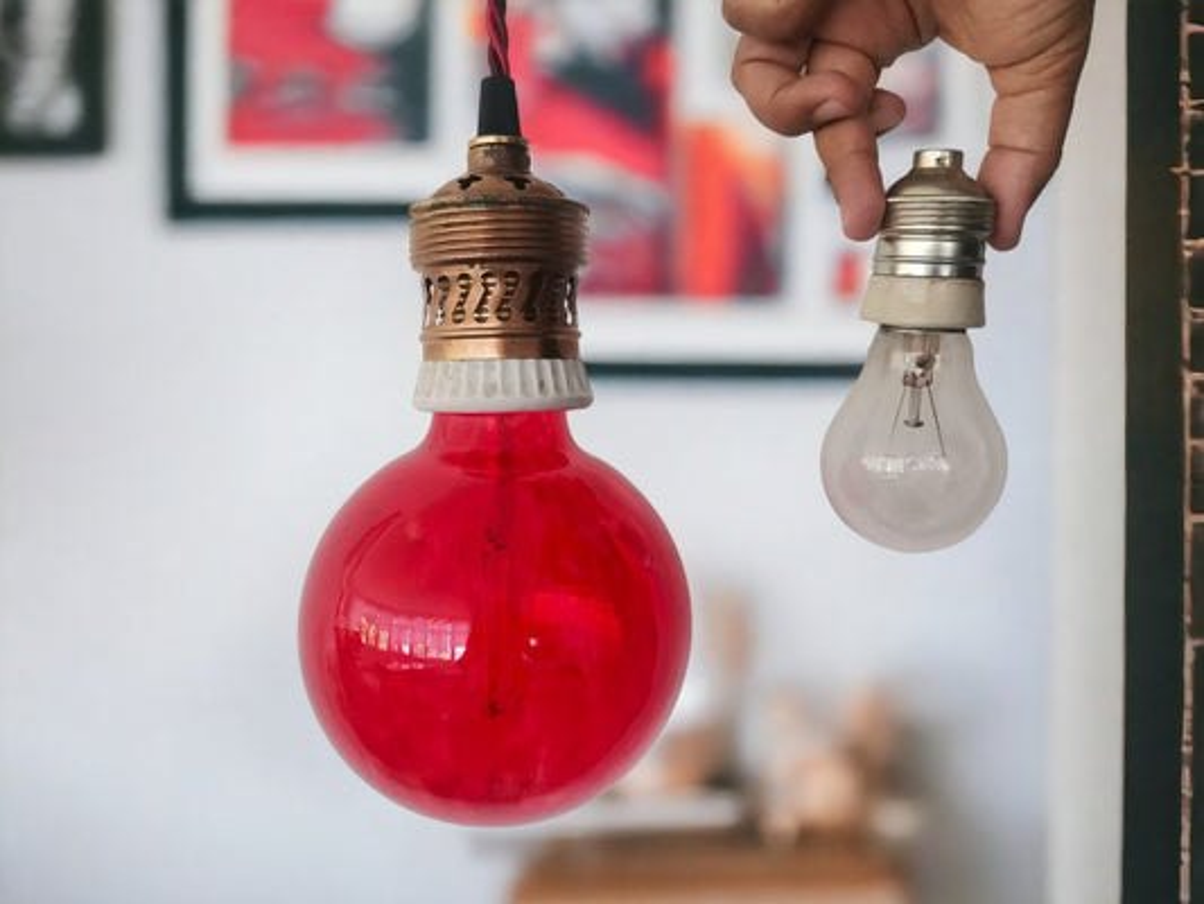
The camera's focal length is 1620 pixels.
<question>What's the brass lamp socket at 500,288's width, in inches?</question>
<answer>I'd put it at 1.5 inches.</answer>
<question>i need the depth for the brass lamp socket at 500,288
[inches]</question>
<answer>15.8 inches, roughly.</answer>
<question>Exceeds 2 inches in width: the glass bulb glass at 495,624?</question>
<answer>yes</answer>
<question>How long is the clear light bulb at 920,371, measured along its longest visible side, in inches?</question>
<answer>I'd guess 4.0 inches.</answer>
